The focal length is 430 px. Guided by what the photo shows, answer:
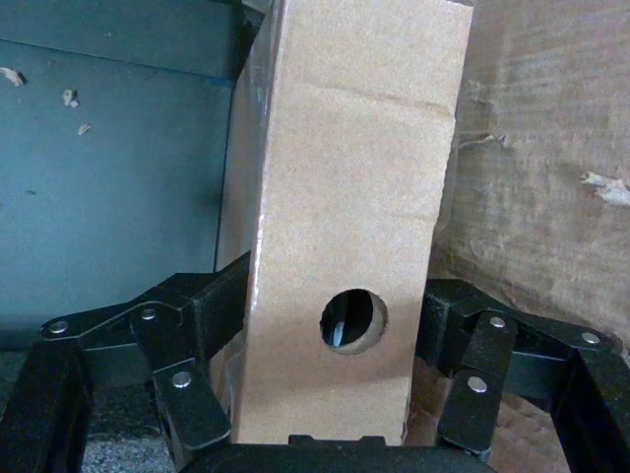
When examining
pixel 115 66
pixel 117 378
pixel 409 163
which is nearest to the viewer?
pixel 117 378

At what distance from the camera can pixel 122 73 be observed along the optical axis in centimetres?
23.6

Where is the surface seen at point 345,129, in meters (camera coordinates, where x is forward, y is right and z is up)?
(0.115, 0.008, 0.028)

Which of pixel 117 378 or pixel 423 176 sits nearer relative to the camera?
pixel 117 378

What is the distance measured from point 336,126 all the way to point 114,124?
179 mm

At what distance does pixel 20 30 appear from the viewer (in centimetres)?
20.4

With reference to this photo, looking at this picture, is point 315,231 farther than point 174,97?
No

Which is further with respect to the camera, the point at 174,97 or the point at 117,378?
the point at 174,97

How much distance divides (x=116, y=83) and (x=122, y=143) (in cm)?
3.3

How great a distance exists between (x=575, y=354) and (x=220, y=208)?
21.4cm

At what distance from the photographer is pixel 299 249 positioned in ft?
0.384

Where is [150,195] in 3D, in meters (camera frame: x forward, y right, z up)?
(0.257, -0.101, 0.025)

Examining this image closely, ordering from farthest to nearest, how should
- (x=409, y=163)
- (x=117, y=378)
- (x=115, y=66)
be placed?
1. (x=115, y=66)
2. (x=409, y=163)
3. (x=117, y=378)

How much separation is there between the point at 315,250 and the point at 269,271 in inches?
0.54

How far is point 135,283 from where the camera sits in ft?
0.874

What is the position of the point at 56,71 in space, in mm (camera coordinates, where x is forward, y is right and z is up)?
(226, -141, 90)

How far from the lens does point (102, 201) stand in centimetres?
24.9

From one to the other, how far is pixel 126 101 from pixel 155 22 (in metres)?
0.046

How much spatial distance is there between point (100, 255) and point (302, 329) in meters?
0.187

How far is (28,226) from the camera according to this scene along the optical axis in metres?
0.238

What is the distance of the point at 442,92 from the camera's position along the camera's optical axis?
12.0 centimetres

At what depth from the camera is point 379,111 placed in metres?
0.117

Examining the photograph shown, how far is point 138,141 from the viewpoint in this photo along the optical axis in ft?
0.812
